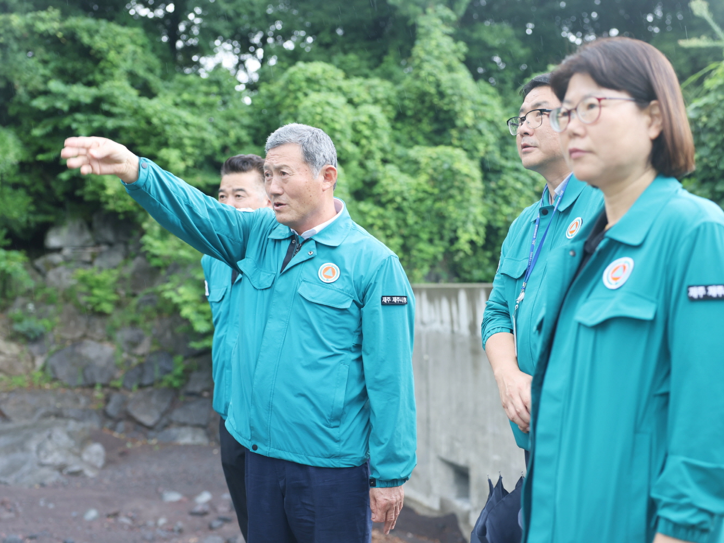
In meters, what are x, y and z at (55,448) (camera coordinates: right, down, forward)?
(-3.65, 2.11, 7.34)

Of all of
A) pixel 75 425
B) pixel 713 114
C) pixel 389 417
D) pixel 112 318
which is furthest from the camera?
pixel 112 318

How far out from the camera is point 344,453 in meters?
2.25

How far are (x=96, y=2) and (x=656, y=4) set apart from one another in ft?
31.9

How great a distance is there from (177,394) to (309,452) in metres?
7.53

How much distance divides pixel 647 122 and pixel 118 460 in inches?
312

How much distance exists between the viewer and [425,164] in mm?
8684

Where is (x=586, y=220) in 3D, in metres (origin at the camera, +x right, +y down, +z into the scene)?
(0.58, -0.13, 1.59)

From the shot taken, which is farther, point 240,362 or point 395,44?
point 395,44

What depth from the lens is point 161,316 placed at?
9778mm

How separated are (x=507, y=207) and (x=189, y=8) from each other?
19.8 feet

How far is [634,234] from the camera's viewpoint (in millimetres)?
1243

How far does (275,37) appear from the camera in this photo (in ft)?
34.9

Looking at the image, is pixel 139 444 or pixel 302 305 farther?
pixel 139 444

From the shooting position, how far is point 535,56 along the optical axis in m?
11.3

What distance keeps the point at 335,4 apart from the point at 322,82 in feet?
9.44

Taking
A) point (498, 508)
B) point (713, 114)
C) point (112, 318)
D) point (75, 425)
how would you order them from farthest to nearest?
point (112, 318) → point (75, 425) → point (713, 114) → point (498, 508)

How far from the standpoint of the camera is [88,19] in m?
8.72

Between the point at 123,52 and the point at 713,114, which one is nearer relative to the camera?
the point at 713,114

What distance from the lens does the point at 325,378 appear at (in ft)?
7.36

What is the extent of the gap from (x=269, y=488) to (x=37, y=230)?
9482 millimetres

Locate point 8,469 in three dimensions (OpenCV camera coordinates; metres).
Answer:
(-3.97, 2.22, 6.92)

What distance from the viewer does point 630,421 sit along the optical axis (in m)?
1.20
